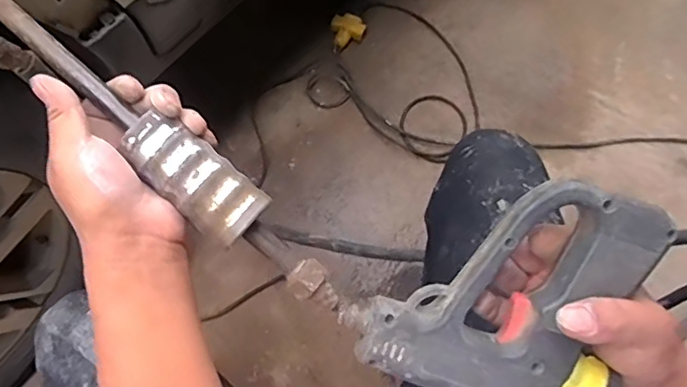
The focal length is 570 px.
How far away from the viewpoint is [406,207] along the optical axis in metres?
1.189

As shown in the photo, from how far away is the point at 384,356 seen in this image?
378mm

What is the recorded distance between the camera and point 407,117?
1273 millimetres

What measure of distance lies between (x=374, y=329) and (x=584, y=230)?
0.144 meters

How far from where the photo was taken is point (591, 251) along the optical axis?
0.361m

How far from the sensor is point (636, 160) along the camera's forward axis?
4.083ft

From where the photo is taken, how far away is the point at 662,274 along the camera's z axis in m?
1.154

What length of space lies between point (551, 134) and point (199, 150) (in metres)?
1.096

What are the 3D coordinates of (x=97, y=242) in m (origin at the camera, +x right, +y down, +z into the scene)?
(-0.152, 0.030, 0.338)

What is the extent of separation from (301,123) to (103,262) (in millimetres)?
933

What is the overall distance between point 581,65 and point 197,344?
1250 millimetres

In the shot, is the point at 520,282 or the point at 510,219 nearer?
the point at 510,219

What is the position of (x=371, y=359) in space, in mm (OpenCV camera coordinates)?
(17, 108, 379)

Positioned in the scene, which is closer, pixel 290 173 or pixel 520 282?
pixel 520 282

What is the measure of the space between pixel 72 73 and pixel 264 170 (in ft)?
2.734

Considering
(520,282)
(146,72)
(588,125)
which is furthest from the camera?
(588,125)

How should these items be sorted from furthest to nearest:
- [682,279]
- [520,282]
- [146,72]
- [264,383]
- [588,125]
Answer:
[588,125] > [682,279] > [264,383] > [146,72] > [520,282]

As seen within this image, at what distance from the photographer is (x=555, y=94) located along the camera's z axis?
52.84 inches

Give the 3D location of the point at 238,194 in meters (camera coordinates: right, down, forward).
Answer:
(-0.070, 0.000, 0.369)

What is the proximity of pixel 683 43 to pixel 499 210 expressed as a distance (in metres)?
1.078

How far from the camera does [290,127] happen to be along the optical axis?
124.6cm

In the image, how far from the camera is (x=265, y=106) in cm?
128.0
